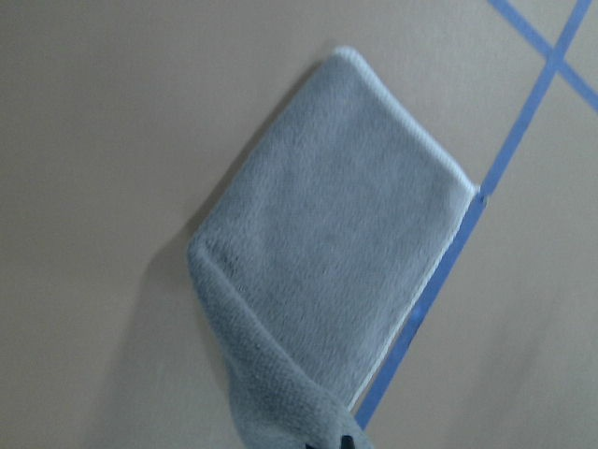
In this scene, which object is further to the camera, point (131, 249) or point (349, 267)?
point (349, 267)

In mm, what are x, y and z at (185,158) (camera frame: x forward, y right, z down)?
(220, -57, -34)

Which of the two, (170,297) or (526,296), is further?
(526,296)

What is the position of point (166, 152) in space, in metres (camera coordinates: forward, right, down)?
(0.217, -0.066, -0.037)

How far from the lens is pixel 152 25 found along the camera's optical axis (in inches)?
8.38

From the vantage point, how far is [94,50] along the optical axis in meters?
0.21

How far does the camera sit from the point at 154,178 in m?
0.22

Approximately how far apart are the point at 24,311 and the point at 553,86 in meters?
0.34

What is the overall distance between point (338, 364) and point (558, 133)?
21.0cm

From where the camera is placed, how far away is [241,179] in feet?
0.74

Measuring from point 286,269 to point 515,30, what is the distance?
0.21 meters

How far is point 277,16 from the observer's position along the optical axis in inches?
9.07

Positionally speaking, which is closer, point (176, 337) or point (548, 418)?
point (176, 337)

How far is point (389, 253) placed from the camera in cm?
25.0

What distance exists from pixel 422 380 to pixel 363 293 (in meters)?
0.07

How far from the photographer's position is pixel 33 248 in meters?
0.20

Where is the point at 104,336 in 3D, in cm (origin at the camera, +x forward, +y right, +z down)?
(21.1, -9.5, 5.4)

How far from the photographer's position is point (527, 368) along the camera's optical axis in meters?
0.28

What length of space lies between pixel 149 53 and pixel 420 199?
166mm

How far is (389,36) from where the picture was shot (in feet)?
0.82

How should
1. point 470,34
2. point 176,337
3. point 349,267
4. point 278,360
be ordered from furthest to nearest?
point 470,34
point 349,267
point 176,337
point 278,360

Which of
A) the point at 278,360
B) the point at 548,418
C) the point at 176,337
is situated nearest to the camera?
the point at 278,360

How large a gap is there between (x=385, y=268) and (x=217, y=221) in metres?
0.10
